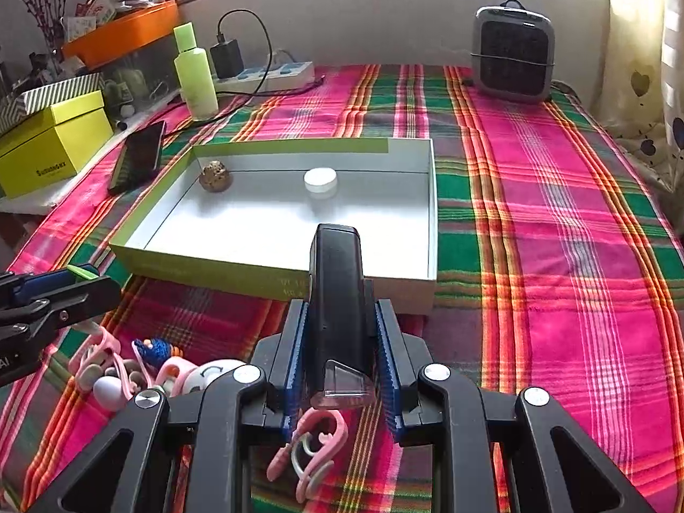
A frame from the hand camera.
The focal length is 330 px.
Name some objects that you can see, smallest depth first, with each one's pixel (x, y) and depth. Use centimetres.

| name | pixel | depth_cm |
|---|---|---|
| pink plastic clip | [320, 462] | 12.2 |
| shallow white green box | [254, 237] | 25.5 |
| brown ball | [214, 177] | 29.3 |
| gray portable heater | [513, 53] | 34.9 |
| black smartphone | [138, 163] | 37.2 |
| green bottle | [192, 66] | 40.8 |
| orange plastic box | [115, 39] | 46.6 |
| white power strip | [288, 76] | 48.8 |
| black power adapter | [226, 56] | 50.5 |

